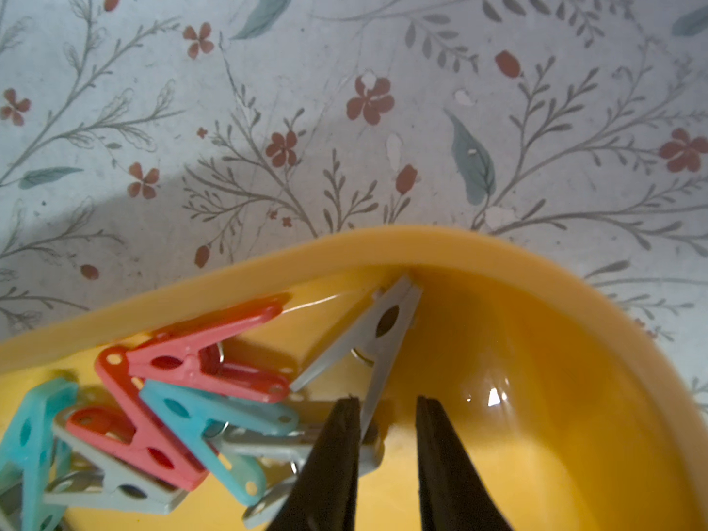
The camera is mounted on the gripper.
Q: If you covered the right half of this photo with your hand, would most of the blue clothespin at (191, 410) still be visible?
A: Yes
Q: To make space for a caption beside the blue clothespin at (191, 410), away from the grey clothespin at (372, 338), should the image be padded on the right or left edge?
A: Left
